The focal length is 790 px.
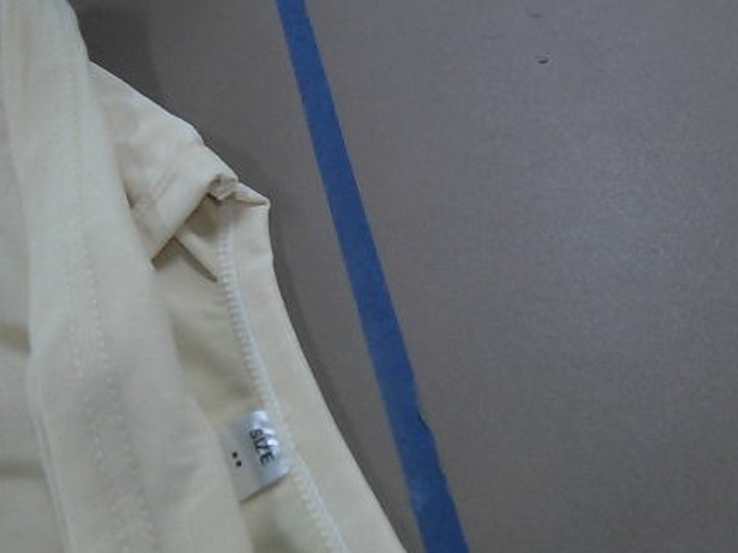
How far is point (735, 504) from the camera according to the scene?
177 mm

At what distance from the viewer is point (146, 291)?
217 mm

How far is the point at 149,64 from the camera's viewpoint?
294 millimetres

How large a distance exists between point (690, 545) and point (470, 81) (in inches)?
6.16

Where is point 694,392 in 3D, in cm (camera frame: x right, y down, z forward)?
(8.2, 2.9, 19.3)

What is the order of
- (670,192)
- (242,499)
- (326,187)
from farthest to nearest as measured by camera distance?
1. (326,187)
2. (670,192)
3. (242,499)

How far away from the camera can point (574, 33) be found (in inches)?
10.27

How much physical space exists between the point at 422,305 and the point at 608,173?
0.07 meters

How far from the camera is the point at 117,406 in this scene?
0.659ft

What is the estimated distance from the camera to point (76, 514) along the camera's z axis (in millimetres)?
194

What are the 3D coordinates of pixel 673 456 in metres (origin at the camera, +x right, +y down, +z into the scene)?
(0.074, 0.044, 0.186)

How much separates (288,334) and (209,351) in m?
0.02

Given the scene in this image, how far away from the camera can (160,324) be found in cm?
21.2

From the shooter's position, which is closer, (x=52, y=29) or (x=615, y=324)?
(x=615, y=324)

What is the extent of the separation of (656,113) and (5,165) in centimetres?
21.6

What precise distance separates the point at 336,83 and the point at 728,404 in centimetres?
16.1

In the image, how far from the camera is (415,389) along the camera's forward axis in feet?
0.69

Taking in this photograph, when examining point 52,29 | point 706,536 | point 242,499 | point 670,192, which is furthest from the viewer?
point 52,29

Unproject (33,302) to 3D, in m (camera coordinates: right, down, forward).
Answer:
(-0.094, 0.007, 0.229)

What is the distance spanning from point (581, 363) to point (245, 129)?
13.7 cm

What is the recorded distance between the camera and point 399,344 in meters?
0.22

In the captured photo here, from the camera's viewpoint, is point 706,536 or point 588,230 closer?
point 706,536

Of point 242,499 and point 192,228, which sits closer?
point 242,499
